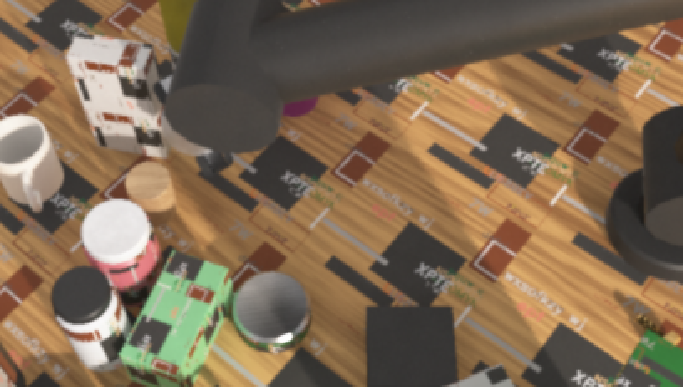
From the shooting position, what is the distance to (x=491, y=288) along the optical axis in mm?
1098

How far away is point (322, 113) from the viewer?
122.2 cm

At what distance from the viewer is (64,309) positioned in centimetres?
93.4

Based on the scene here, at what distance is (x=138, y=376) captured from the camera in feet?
3.331

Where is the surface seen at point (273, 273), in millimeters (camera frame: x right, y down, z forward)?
(-75, 88, 1066)

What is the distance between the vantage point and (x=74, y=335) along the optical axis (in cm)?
95.9

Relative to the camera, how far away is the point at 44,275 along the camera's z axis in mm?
1102

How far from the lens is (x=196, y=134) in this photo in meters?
0.862

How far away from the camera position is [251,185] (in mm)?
1166
